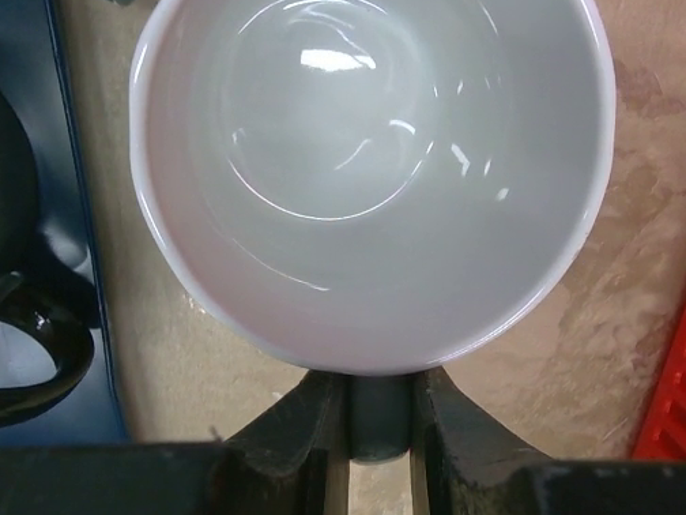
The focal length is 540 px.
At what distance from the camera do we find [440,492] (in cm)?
7.6

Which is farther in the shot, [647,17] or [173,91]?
[647,17]

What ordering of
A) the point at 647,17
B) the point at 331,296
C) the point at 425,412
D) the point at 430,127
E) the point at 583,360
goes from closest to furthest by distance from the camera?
1. the point at 425,412
2. the point at 331,296
3. the point at 430,127
4. the point at 647,17
5. the point at 583,360

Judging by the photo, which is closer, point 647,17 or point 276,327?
point 276,327

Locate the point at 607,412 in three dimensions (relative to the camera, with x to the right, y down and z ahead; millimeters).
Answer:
(124, 72, 237)

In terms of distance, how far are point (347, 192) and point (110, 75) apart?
0.077 m

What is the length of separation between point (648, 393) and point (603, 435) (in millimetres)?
29

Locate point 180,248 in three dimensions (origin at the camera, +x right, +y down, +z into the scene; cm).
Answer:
(-2.7, -0.1, 9.3)

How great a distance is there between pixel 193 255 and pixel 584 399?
20.3 cm

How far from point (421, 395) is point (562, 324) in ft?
0.458

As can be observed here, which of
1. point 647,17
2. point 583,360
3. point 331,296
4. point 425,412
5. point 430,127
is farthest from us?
point 583,360

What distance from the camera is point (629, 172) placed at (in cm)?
20.3

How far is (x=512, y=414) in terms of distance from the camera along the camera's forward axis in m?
0.228

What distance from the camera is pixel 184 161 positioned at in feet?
0.347

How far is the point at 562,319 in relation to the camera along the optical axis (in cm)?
21.8

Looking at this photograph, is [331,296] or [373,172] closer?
[331,296]

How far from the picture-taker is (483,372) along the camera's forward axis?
0.717 ft

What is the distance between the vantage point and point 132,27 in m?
0.161

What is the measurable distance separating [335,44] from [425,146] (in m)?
0.037

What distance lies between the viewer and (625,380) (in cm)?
23.4

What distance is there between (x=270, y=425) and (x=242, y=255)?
0.139 ft

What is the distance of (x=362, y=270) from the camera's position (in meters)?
0.132

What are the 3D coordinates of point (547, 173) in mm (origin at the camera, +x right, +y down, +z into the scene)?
(43, -18, 111)
